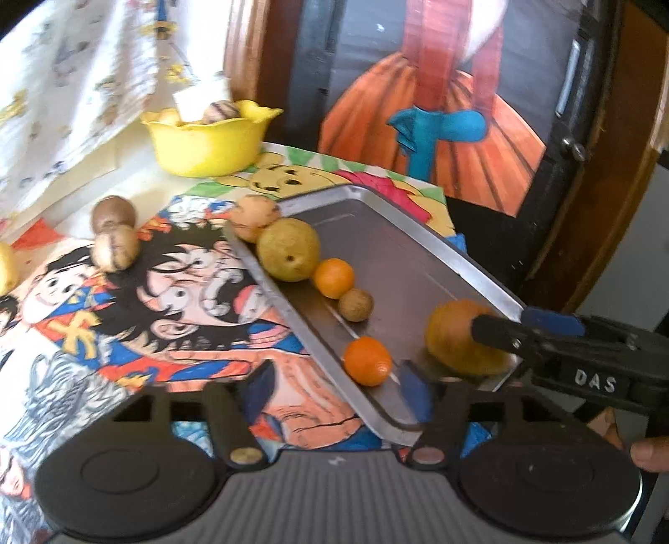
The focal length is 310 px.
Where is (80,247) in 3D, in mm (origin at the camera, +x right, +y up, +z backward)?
(-292, 50, -261)

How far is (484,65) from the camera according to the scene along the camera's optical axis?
1.801 feet

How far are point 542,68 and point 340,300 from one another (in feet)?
2.720

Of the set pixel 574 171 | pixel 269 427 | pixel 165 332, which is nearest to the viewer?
pixel 269 427

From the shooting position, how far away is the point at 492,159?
27.87 inches

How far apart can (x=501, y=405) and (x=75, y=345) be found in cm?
26.8

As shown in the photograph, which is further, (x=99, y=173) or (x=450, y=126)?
(x=450, y=126)

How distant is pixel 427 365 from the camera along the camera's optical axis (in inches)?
8.88

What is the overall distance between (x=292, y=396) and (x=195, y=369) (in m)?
0.070

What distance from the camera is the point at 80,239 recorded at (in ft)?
0.891

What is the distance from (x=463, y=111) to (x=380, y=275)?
0.619 m

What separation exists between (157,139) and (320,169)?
277mm

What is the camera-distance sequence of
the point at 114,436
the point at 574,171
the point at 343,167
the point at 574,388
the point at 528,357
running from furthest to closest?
1. the point at 574,171
2. the point at 343,167
3. the point at 528,357
4. the point at 574,388
5. the point at 114,436

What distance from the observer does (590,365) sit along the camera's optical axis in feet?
0.336

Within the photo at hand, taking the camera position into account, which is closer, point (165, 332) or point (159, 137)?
point (165, 332)

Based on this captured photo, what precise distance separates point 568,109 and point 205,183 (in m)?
0.910

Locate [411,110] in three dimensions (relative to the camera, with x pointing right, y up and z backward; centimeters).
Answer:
(18.4, 44.8, -66.3)

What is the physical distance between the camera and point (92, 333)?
0.187 m

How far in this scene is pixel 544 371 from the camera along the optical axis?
0.131 m

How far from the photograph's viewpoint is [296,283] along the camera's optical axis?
272mm

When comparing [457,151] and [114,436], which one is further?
[457,151]

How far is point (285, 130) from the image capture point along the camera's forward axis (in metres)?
0.734

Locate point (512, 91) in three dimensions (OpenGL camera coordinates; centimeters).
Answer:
(44.6, 50.9, -57.5)
